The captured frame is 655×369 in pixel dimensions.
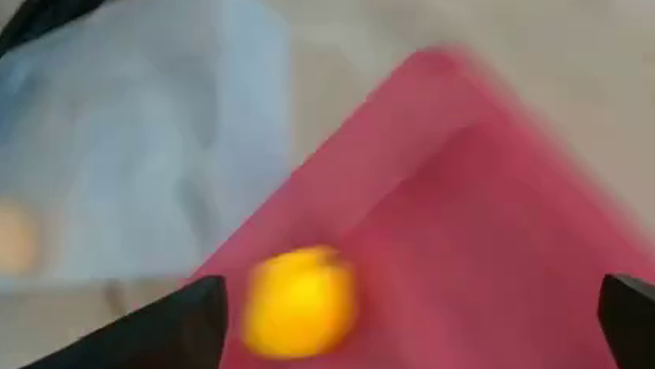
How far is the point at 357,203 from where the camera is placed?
292 millimetres

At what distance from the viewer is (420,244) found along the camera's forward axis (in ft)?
0.909

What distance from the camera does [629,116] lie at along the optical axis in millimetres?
233

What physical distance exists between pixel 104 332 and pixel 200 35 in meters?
0.350

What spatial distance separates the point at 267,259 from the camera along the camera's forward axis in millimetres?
285

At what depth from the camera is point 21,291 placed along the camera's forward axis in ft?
1.580

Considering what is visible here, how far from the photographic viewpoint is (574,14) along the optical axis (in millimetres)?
258

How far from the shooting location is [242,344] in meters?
0.330

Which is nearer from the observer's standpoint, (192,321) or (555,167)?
(192,321)

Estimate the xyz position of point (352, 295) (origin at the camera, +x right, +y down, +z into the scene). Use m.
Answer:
(0.015, 0.065, 0.292)

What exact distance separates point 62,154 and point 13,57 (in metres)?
0.085

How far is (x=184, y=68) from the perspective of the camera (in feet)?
1.369

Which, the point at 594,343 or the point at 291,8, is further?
the point at 291,8

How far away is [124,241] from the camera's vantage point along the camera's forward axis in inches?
16.34

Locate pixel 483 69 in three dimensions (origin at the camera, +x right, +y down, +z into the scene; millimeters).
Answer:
(87, -64, 280)

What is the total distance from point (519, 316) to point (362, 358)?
3.60 inches

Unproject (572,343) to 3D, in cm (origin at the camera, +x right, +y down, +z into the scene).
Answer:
(11.4, 7.4, 22.4)

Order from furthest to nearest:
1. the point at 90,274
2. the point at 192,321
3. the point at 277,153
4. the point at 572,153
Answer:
the point at 90,274 → the point at 277,153 → the point at 572,153 → the point at 192,321

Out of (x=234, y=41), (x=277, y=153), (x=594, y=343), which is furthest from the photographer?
(x=234, y=41)

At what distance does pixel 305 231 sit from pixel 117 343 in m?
0.214

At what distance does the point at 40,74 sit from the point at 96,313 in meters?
0.208

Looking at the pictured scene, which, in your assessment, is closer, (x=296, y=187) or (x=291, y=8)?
(x=296, y=187)

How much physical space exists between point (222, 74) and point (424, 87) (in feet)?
0.653
